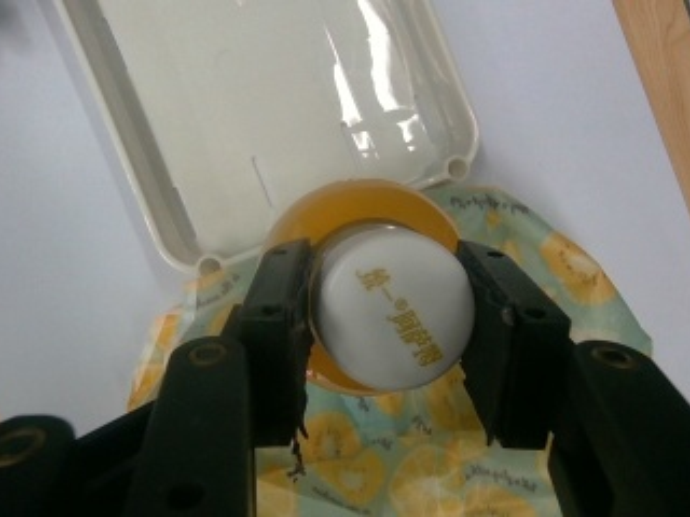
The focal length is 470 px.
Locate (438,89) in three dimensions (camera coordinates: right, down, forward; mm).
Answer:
(61, -111, 307)

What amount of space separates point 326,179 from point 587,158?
7.57 inches

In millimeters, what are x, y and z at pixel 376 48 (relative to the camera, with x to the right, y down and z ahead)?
(21, -141, 314)

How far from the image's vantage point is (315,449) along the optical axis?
30.2 cm

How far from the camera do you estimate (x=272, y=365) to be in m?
0.08

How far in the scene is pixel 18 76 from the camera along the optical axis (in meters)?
0.29

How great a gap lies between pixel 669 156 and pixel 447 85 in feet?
0.67

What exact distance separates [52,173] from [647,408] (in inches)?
12.94

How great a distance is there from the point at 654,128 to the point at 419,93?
182 mm

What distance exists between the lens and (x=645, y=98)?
348mm

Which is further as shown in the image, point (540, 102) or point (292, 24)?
point (540, 102)

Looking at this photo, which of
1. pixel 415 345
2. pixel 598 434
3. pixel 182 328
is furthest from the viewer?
pixel 182 328

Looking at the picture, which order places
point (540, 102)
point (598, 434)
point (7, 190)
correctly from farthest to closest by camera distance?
point (540, 102) > point (7, 190) > point (598, 434)

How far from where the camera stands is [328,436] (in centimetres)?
30.8

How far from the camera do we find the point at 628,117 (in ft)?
1.14

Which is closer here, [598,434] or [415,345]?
[598,434]

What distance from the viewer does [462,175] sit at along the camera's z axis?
0.951ft

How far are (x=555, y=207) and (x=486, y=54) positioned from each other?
119 mm

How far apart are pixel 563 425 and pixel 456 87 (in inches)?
9.95

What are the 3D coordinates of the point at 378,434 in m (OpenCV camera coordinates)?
(0.022, 0.116, 0.309)

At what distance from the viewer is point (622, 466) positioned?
0.06 metres

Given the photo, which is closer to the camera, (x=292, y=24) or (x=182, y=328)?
(x=182, y=328)

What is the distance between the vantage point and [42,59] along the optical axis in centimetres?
28.8
